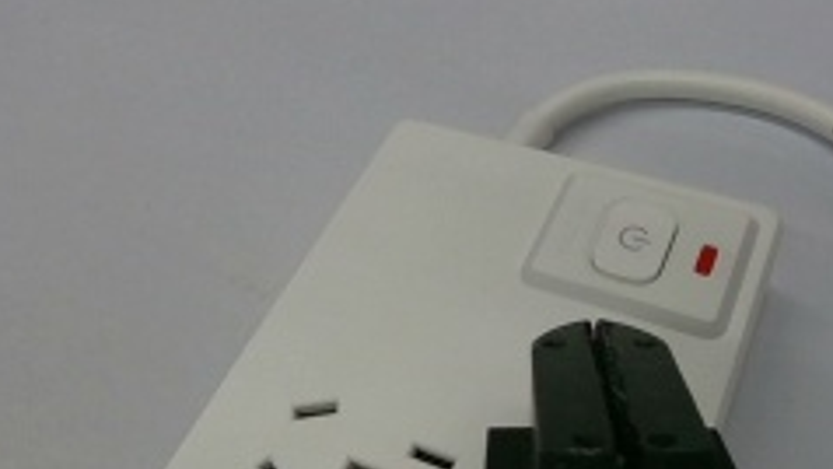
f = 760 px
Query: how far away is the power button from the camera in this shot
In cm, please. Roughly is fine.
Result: 14 cm
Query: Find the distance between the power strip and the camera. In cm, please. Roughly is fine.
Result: 15 cm
